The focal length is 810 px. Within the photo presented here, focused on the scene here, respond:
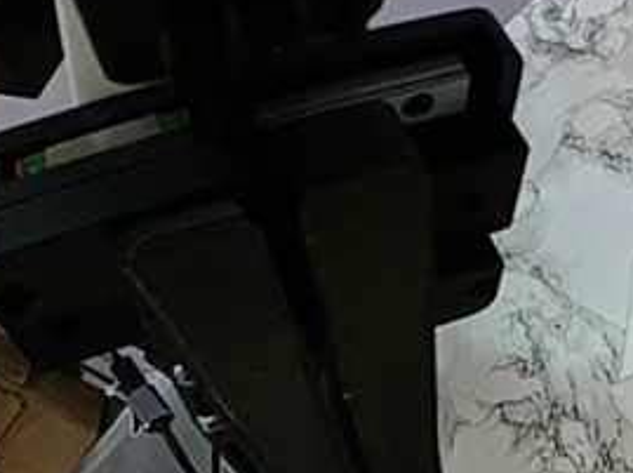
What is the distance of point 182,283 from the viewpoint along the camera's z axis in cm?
11.2

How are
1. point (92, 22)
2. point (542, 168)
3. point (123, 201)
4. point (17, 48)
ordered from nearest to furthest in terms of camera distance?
point (92, 22)
point (123, 201)
point (17, 48)
point (542, 168)

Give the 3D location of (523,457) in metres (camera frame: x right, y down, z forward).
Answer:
(0.097, 0.106, 0.365)

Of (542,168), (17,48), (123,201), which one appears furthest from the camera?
(542,168)

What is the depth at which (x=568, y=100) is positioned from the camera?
494 millimetres

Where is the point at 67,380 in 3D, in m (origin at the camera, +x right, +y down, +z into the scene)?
(-0.284, 0.157, 0.869)

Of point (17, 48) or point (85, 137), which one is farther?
point (17, 48)

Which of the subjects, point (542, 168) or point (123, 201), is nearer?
point (123, 201)

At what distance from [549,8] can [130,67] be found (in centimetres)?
54.7

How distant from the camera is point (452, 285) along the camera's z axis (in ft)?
0.533

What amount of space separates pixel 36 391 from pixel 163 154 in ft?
2.579

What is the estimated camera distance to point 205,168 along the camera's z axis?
0.120 meters

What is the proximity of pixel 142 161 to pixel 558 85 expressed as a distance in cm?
44.2

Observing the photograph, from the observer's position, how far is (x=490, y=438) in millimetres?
390

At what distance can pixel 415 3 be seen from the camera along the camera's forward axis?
0.618 m

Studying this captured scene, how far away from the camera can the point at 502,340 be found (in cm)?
42.3

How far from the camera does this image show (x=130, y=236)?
0.116 meters

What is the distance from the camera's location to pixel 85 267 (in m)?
0.122

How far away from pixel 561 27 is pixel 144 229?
501mm

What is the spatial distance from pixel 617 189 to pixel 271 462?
354 mm

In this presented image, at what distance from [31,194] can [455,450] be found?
0.330 metres

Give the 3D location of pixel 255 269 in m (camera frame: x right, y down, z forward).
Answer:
(-0.009, 0.005, 0.112)
